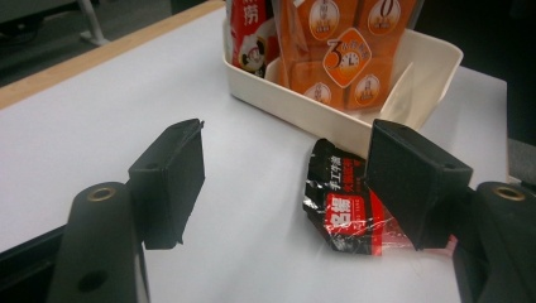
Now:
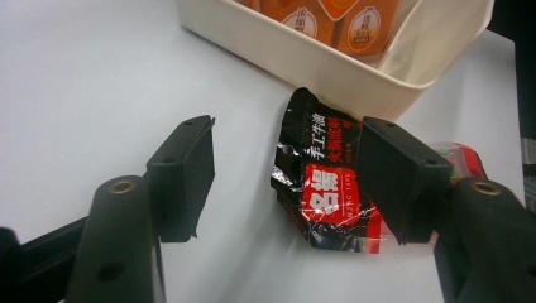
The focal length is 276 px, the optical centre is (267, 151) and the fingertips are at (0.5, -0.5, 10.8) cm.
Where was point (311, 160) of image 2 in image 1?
[331, 191]
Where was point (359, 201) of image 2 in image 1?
[365, 219]
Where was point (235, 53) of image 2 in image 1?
[272, 114]
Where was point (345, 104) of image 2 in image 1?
[355, 147]
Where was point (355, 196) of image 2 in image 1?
[363, 215]
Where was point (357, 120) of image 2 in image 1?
[364, 159]
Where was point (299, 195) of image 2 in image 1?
[323, 215]
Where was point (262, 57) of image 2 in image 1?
[291, 116]
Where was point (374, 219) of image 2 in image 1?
[378, 231]
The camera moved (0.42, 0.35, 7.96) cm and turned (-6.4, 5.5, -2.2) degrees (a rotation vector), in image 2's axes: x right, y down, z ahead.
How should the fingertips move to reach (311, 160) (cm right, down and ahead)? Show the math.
Same point in image 1: (331, 191)
Lens distortion: small
Corrected for the turn = (331, 191) rotated by (6.4, -5.5, 2.2) degrees = (302, 161)
Parallax in x = 302 - 311 = -9 px, too small to triangulate
Depth by eye: about 17.9 cm
Right of the camera = (x - centre x) * depth / focal length = (311 - 267) * 17.9 / 276 = 2.9 cm
Down from the camera = (y - centre y) * depth / focal length = (160 - 151) * 17.9 / 276 = 0.6 cm
Offset = (right, down, depth) - fingertips = (2.9, 0.6, 17.9) - (0.5, -0.5, 10.8) = (2.4, 1.1, 7.1) cm
Would closing now pinch that exact spot? no
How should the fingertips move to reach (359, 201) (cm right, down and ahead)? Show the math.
Same point in image 1: (365, 219)
Lens distortion: small
Corrected for the turn = (365, 219) rotated by (6.4, -5.5, 2.2) degrees = (332, 189)
Parallax in x = 332 - 359 = -27 px
Pixels from centre = 332 - 267 = 65 px
Depth = (focal length * move right - pixels from centre * move ahead) / parallax = (276 * 0.42 - 65 * 7.96) / (-27) = (115.92 - 517.4) / (-27) = -401.48 / (-27) = 14.9 cm
Right of the camera = (x - centre x) * depth / focal length = (359 - 267) * 14.9 / 276 = 5.0 cm
Down from the camera = (y - centre y) * depth / focal length = (201 - 151) * 14.9 / 276 = 2.7 cm
Offset = (right, down, depth) - fingertips = (5.0, 2.7, 14.9) - (0.5, -0.5, 10.8) = (4.5, 3.2, 4.1) cm
Would closing now pinch that exact spot? no
